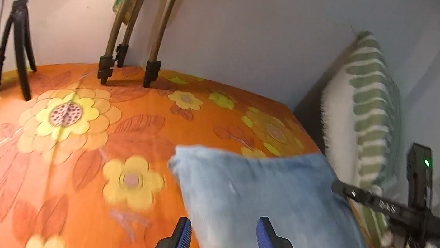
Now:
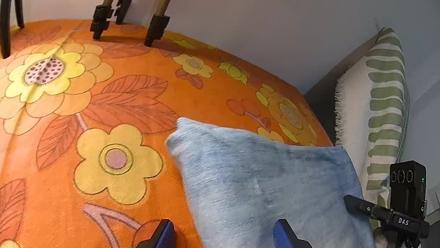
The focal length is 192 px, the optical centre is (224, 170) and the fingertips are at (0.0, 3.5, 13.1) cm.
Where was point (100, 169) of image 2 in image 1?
[121, 188]
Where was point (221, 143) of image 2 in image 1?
[204, 164]
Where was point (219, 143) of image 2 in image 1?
[203, 164]
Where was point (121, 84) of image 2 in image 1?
[129, 124]
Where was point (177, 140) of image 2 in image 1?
[173, 164]
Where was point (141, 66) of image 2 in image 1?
[143, 107]
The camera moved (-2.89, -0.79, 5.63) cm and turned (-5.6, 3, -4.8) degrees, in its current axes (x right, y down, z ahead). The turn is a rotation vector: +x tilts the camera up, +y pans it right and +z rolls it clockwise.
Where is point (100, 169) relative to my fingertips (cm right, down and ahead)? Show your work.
In image 1: (121, 188)
Lens distortion: too large to triangulate
Depth ≈ 11.4 cm
Right of the camera ≈ -8.6 cm
Down from the camera ≈ -0.1 cm
From the fingertips = (right, down, depth) - fingertips = (-8.6, -0.1, 11.4) - (0.0, 3.5, 13.1) = (-8.6, -3.6, -1.7) cm
Between the fingers? no
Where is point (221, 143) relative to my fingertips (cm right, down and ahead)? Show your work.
In image 1: (204, 164)
Lens distortion: small
Corrected for the turn = (204, 164) rotated by (5.6, -3, 4.8) degrees = (195, 143)
Parallax in x = 195 - 221 = -26 px
Pixels from centre = 195 - 224 = -29 px
Depth = (focal length * move right - pixels from centre * move ahead) / parallax = (192 * (-2.89) - (-29) * 5.63) / (-26) = (-554.88 - (-163.27)) / (-26) = -391.61 / (-26) = 15.1 cm
Right of the camera = (x - centre x) * depth / focal length = (221 - 224) * 15.1 / 192 = -0.2 cm
Down from the camera = (y - centre y) * depth / focal length = (143 - 170) * 15.1 / 192 = -2.1 cm
From the fingertips = (right, down, depth) - fingertips = (-0.2, -2.1, 15.1) - (0.0, 3.5, 13.1) = (-0.2, -5.6, 2.0) cm
Between the fingers? no
